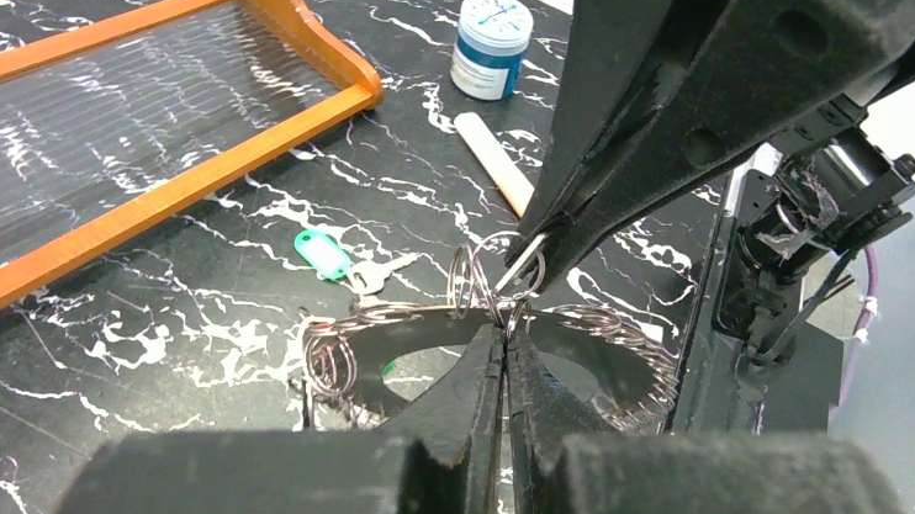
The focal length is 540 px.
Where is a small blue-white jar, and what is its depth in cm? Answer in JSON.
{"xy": [495, 22], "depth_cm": 45.8}
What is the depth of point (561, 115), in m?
0.119
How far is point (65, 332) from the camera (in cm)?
31.6
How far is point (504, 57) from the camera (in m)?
0.468
